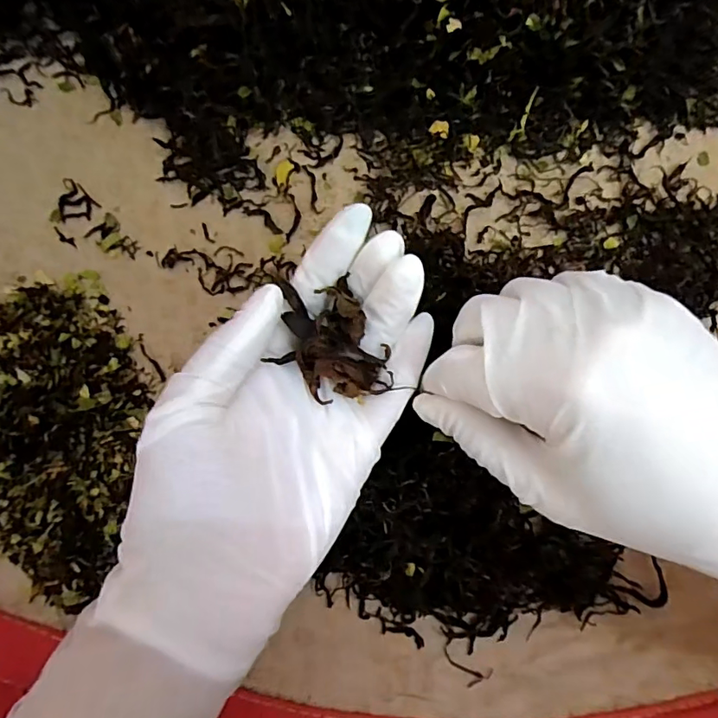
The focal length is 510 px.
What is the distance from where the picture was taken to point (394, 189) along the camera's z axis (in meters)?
0.271

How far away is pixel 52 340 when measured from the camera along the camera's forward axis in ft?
0.904

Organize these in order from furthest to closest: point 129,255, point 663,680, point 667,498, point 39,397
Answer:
point 129,255
point 39,397
point 663,680
point 667,498

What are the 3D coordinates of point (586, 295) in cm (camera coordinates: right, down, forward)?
(7.5, -2.1, 16.7)

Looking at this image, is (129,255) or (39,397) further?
(129,255)

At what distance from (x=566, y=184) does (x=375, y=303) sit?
0.146 m

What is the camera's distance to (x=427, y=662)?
0.248 meters

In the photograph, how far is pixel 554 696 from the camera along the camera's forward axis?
0.234 meters

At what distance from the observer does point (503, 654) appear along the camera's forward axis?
24.7 centimetres

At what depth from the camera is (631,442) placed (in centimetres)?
14.1

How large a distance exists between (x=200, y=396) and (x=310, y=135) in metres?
0.177

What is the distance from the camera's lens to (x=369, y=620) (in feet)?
0.846

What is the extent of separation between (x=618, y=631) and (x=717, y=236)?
203mm

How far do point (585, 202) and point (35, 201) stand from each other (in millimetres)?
304

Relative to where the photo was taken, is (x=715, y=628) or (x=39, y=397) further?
(x=39, y=397)

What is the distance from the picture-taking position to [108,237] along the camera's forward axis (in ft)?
0.955

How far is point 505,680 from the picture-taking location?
0.241 m

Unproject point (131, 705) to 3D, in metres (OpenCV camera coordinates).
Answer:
(-0.073, 0.112, 0.163)

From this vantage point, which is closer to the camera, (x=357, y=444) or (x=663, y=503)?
(x=663, y=503)

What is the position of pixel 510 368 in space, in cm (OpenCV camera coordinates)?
(4.7, 0.3, 15.8)

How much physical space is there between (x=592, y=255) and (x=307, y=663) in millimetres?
253

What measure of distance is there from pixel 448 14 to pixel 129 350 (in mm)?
239

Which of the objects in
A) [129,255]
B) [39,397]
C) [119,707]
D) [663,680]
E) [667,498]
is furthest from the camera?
[129,255]
